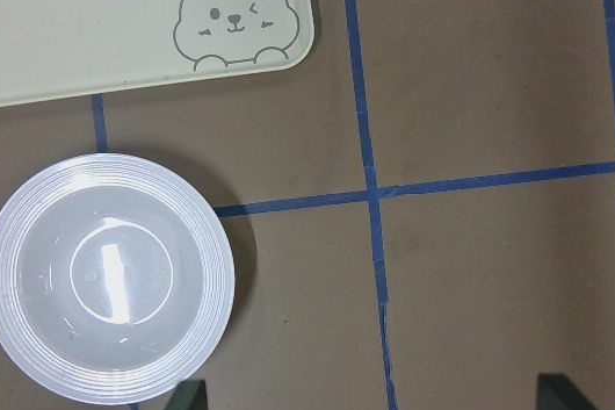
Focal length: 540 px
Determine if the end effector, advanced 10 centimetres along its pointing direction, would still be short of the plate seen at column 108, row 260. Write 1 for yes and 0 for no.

1

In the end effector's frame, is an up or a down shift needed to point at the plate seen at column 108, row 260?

down

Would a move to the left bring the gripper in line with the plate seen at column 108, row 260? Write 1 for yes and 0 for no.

1

